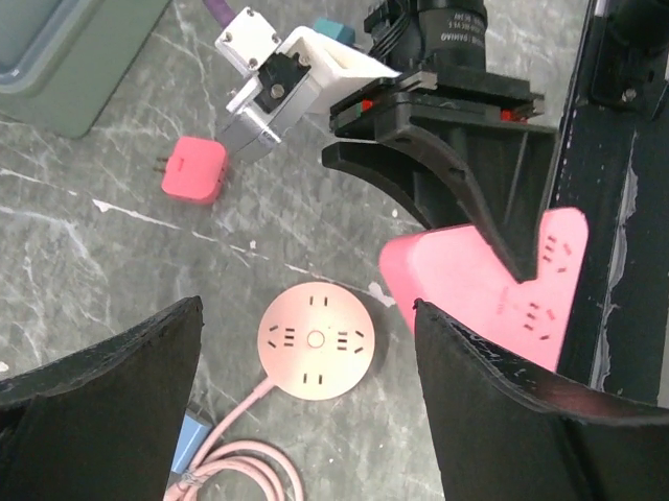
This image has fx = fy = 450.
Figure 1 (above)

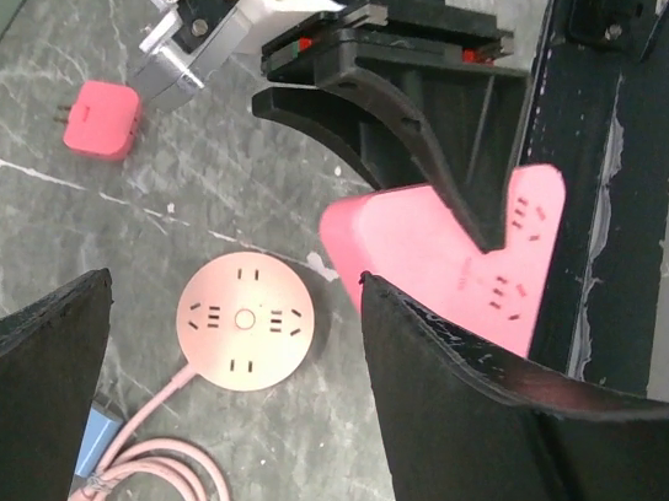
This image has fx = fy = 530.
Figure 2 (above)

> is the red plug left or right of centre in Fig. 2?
Left
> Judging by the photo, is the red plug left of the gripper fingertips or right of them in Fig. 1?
Left
